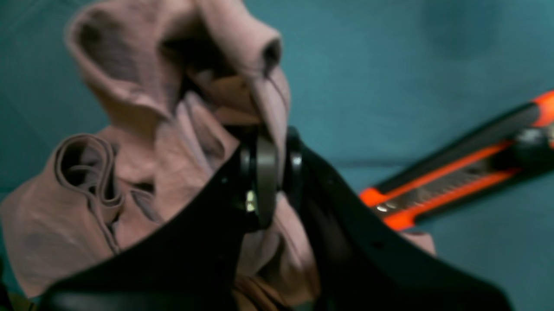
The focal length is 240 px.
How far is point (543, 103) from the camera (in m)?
0.12
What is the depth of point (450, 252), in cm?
14.7
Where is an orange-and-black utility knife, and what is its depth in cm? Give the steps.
Position in the image: (500, 154)
Edges: (455, 141), (483, 194)
Span in the image = sqrt((483 - 455)^2 + (194 - 141)^2) = 60 px
Physical span ≈ 3.2 cm
Depth = focal length * physical span / span in the image = 240 * 3.2 / 60 = 12.8 cm
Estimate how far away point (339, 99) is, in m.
0.16
